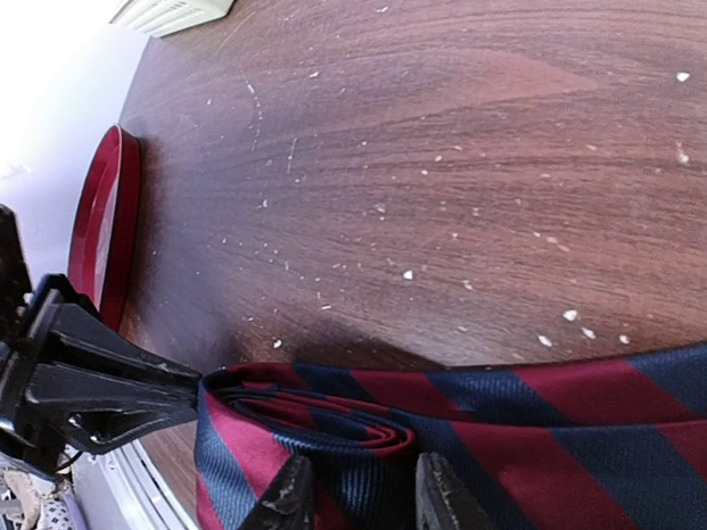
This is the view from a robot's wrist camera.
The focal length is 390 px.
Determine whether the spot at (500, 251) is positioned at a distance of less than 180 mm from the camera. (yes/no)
yes

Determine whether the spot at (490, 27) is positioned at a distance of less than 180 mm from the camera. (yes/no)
yes

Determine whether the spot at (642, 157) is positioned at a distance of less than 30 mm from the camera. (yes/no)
no

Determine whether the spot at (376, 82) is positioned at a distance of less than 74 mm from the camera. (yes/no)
no

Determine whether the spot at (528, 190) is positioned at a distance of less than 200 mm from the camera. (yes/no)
yes

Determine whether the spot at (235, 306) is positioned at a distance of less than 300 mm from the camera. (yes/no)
yes

